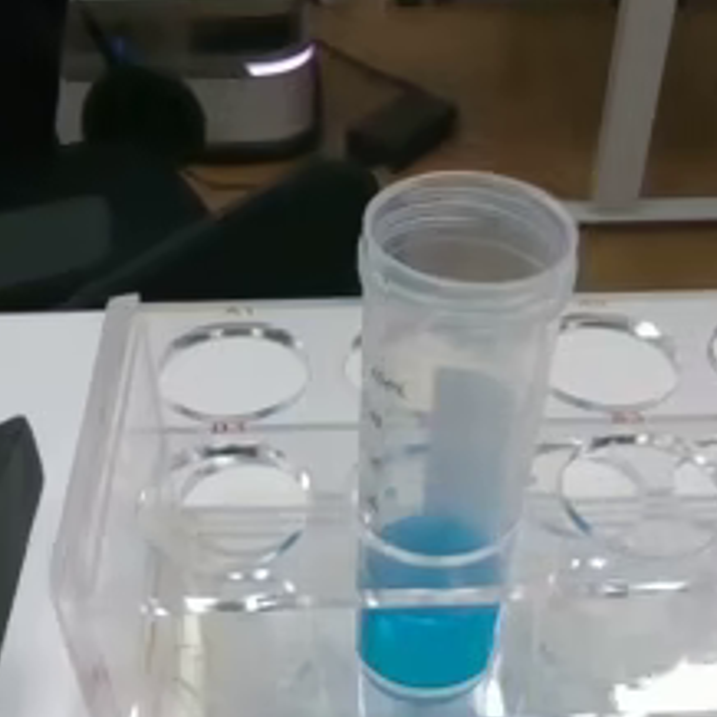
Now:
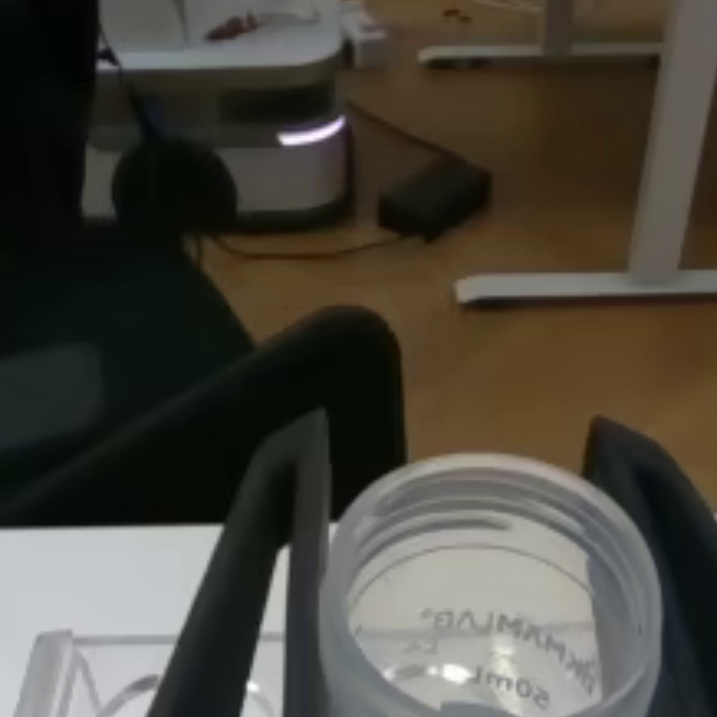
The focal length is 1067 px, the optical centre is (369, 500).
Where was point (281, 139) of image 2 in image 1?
[249, 69]
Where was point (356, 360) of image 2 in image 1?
[343, 201]
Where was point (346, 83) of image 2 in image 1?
[313, 17]
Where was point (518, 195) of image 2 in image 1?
[483, 125]
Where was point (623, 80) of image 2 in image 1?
[585, 16]
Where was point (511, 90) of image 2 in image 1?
[476, 26]
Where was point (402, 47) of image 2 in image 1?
out of view
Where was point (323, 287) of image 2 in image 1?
hidden
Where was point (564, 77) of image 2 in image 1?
[528, 13]
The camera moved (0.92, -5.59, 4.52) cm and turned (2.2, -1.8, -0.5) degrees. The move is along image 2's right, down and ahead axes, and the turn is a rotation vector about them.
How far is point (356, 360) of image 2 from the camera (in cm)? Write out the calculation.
Match in image 1: (343, 201)
Lens distortion: small
Without the rotation = (343, 201) rotated by (-2.2, 1.8, 0.5) degrees = (379, 245)
Shift in y = 245 - 360 = -115 px
Pixels from centre = 245 - 500 = -255 px
Depth = (focal length * move down - pixels from centre * move ahead) / shift = (1067 * (-5.59) - (-255) * 4.52) / (-115) = (-5964.53 - (-1152.6)) / (-115) = -4811.93 / (-115) = 41.8 cm
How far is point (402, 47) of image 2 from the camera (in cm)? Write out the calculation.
Match in image 1: out of view, so can't triangulate
Depth by eye: about 239.1 cm
